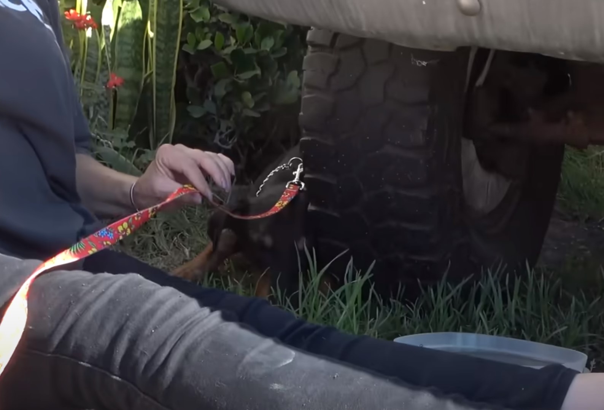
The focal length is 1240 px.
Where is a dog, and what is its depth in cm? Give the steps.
Pixel: (259, 235)
Edge pixels: (199, 280), (299, 153)
Span in pixels = √((299 − 199)² + (280 − 153)²) = 162 px
Physical span ≈ 26.2 cm
Distance = focal length × physical span / span in pixels = 1240 × 26.2 / 162 = 200.5 cm
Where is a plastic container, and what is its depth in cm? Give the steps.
Pixel: (499, 348)
Edge pixels: (394, 339), (586, 361)
Span in pixels = √((586 − 394)² + (361 − 339)²) = 193 px
Physical span ≈ 26.9 cm
Distance = focal length × physical span / span in pixels = 1240 × 26.9 / 193 = 172.8 cm
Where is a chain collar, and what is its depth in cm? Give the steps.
Pixel: (286, 167)
Edge pixels: (256, 192), (303, 167)
Span in pixels = √((303 − 256)² + (192 − 167)²) = 53 px
Physical span ≈ 8.5 cm
Distance = focal length × physical span / span in pixels = 1240 × 8.5 / 53 = 198.9 cm
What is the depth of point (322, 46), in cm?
183.6
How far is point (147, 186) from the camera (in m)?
1.792
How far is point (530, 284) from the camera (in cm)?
196.6
